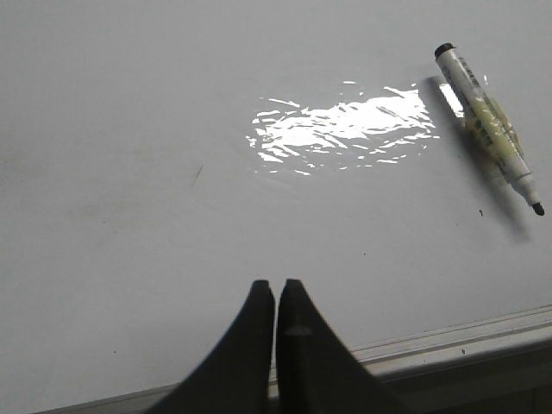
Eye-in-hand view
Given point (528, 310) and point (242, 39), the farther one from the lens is point (242, 39).
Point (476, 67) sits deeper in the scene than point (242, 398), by 9.7 inches.
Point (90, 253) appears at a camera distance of 10.1 inches.
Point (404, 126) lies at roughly 11.7 inches from the camera.
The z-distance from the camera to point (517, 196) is 10.7 inches.
